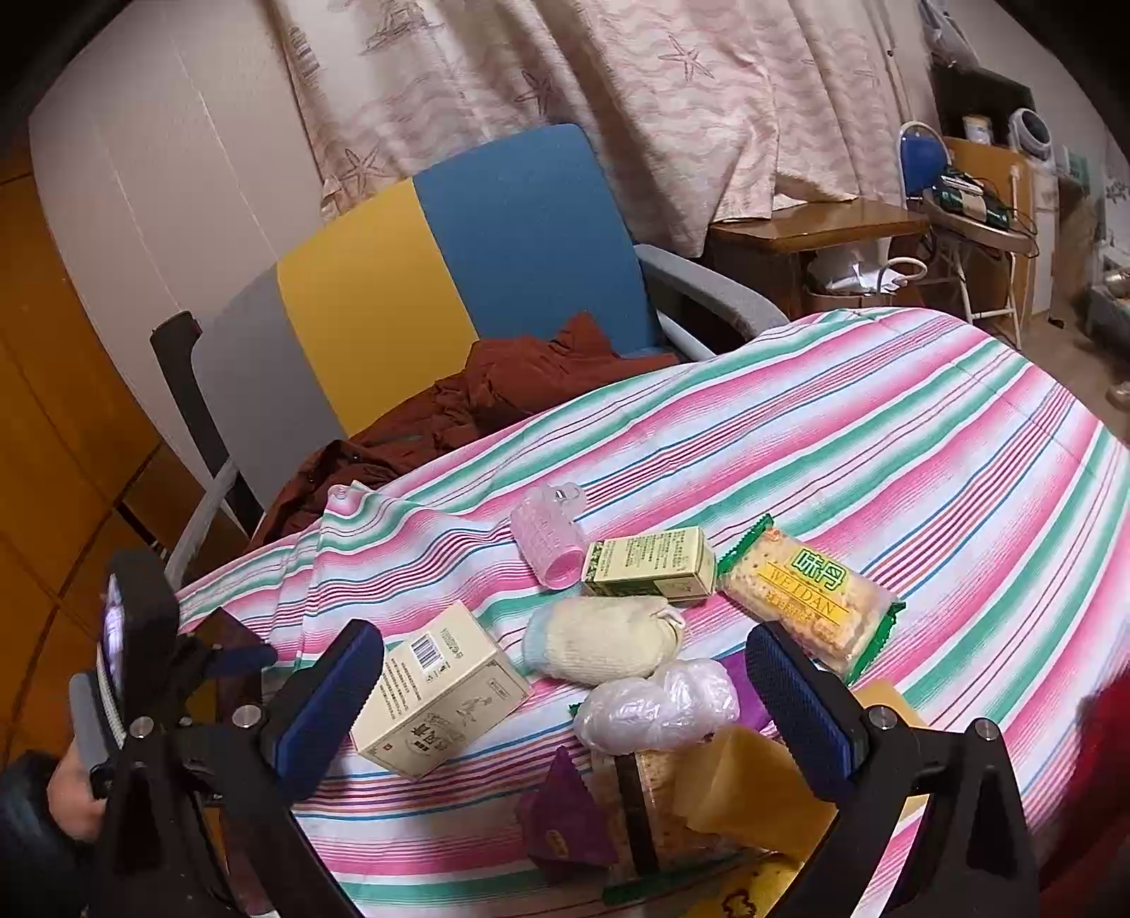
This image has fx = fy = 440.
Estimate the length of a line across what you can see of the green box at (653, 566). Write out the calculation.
True size ≈ 7.2 cm
Edge pixels: (584, 566), (715, 566)
Apparent size = 715 − 584 = 131 px
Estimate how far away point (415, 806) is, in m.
0.179
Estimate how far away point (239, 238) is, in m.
0.709
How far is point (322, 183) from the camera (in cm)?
70.5
